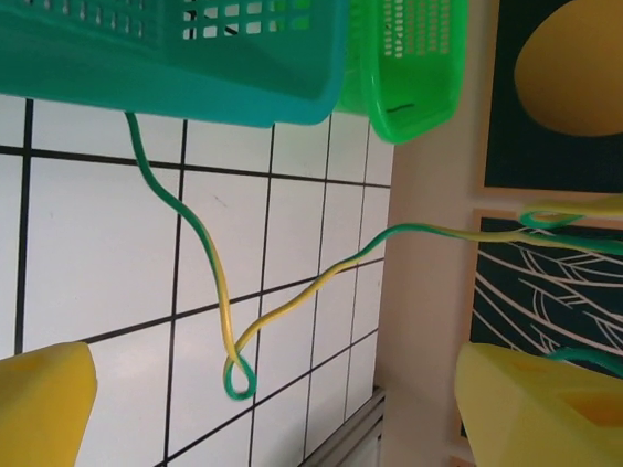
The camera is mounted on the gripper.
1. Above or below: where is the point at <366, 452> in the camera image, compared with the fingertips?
Below
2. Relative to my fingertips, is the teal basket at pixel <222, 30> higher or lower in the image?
Higher
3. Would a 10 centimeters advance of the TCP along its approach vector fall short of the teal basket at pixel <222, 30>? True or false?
True
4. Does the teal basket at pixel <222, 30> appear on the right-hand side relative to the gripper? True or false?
False
